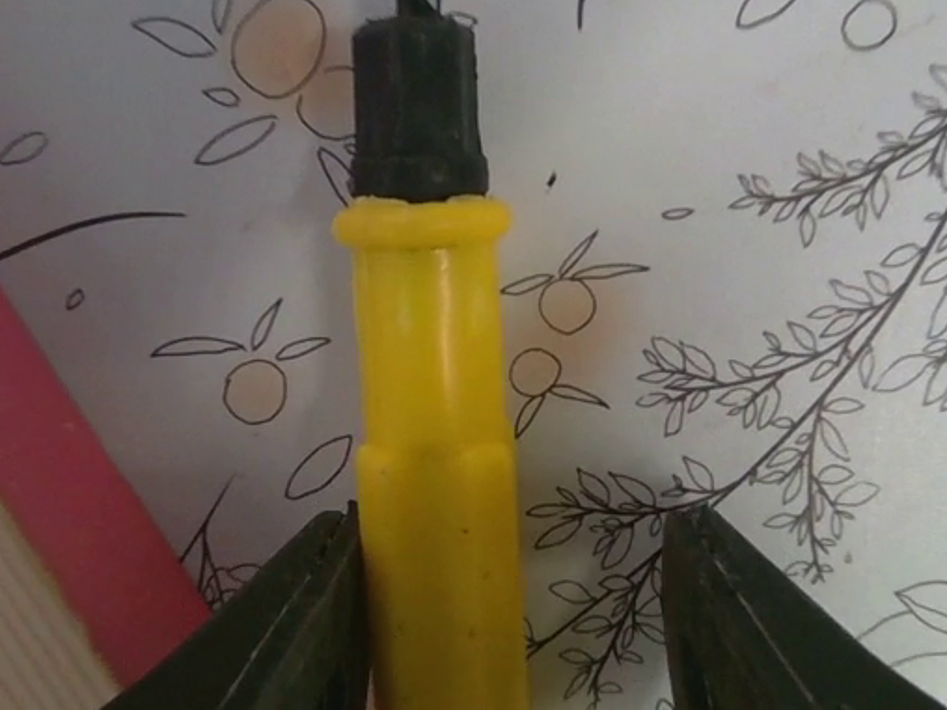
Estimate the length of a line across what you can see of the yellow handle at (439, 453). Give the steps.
Physical span ≈ 1.6 cm
Edges: (356, 457), (513, 451)
Span in pixels = √((513 − 356)² + (457 − 451)²) = 157 px
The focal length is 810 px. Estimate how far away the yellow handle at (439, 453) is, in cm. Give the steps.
Distance from the camera = focal length × physical span ÷ span in pixels = 810 × 1.6 ÷ 157 = 8.3 cm
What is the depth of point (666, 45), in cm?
9.4
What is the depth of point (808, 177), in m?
0.094
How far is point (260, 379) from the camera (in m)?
0.100
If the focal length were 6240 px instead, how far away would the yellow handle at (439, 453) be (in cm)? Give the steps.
Distance from the camera = focal length × physical span ÷ span in pixels = 6240 × 1.6 ÷ 157 = 63.6 cm
